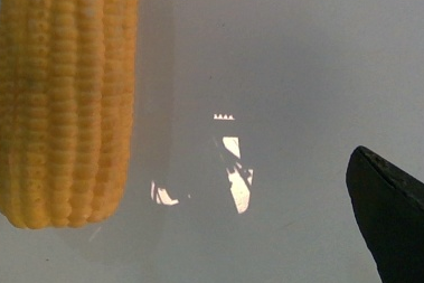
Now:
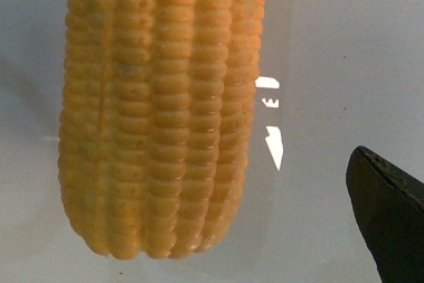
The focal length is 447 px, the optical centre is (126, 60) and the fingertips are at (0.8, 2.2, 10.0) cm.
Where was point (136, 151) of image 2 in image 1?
[39, 143]
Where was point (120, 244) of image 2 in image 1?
[30, 215]
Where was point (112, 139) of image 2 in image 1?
[23, 135]
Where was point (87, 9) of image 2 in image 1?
[6, 43]
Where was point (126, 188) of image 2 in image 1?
[33, 171]
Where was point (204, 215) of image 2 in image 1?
[91, 190]
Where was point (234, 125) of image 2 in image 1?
[111, 124]
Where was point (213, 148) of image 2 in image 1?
[95, 140]
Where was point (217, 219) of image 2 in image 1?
[102, 195]
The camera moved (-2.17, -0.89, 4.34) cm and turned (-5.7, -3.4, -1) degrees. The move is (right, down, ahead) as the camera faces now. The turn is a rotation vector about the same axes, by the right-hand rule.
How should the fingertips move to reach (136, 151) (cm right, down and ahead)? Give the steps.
In image 1: (39, 143)
Lens distortion: small
With the camera's turn undone = (39, 143) rotated by (5.7, 3.4, 1) degrees = (66, 96)
Parallax in x = 66 - 136 = -70 px
Pixels from centre = 66 - 126 = -60 px
Depth = (focal length * move right - pixels from centre * move ahead) / parallax = (447 * (-2.17) - (-60) * 4.34) / (-70) = (-969.99 - (-260.4)) / (-70) = -709.59 / (-70) = 10.1 cm
Right of the camera = (x - centre x) * depth / focal length = (136 - 126) * 10.1 / 447 = 0.2 cm
Down from the camera = (y - centre y) * depth / focal length = (151 - 60) * 10.1 / 447 = 2.1 cm
Offset = (right, down, depth) - fingertips = (0.2, 2.1, 10.1) - (0.8, 2.2, 10.0) = (-0.6, -0.1, 0.1) cm
Would closing now pinch that exact spot? yes
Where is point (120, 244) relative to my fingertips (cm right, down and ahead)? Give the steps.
In image 1: (30, 215)
Lens distortion: small
With the camera's turn undone = (30, 215) rotated by (5.7, 3.4, 1) degrees = (58, 164)
Parallax in y = 164 - 244 = -80 px
Pixels from centre = 164 - 60 = 104 px
Depth = (focal length * move down - pixels from centre * move ahead) / parallax = (447 * (-0.89) - 104 * 4.34) / (-80) = (-397.83 - 451.36) / (-80) = -849.19 / (-80) = 10.6 cm
Right of the camera = (x - centre x) * depth / focal length = (120 - 126) * 10.6 / 447 = -0.1 cm
Down from the camera = (y - centre y) * depth / focal length = (244 - 60) * 10.6 / 447 = 4.4 cm
Offset = (right, down, depth) - fingertips = (-0.1, 4.4, 10.6) - (0.8, 2.2, 10.0) = (-0.9, 2.2, 0.6) cm
Would closing now pinch that exact spot? no
